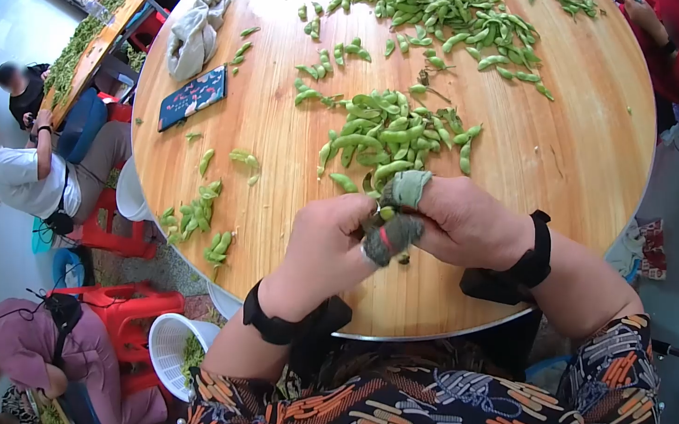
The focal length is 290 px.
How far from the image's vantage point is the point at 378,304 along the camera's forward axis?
1.021ft

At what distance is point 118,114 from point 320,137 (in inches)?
54.52

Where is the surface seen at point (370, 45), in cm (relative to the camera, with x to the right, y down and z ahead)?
(4.8, -24.7, 37.0)

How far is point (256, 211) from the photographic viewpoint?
37.0cm

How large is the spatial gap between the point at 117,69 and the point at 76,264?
4.971 ft

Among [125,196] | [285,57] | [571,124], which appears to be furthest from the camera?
[125,196]

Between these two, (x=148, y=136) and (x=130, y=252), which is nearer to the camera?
(x=148, y=136)

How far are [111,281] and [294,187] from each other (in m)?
1.866

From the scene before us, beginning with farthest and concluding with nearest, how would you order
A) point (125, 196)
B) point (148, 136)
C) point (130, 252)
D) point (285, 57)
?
point (130, 252), point (125, 196), point (148, 136), point (285, 57)

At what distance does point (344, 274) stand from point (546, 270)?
177 millimetres

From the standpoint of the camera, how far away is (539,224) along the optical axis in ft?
0.717

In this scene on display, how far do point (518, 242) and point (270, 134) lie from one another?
0.335 meters

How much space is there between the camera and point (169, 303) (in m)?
1.165

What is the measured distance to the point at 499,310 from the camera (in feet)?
0.902

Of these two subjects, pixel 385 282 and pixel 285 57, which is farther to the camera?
pixel 285 57

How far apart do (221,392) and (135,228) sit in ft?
4.612

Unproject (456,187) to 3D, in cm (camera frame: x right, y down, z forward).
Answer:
(9.2, -1.9, 21.1)

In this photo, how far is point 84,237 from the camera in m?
1.016

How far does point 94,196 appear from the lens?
0.971 m

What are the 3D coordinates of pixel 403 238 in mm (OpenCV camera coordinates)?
(47, 19, 206)

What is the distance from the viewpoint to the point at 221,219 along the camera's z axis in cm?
38.3

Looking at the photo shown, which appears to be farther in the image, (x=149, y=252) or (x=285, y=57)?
(x=149, y=252)

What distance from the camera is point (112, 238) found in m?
1.166
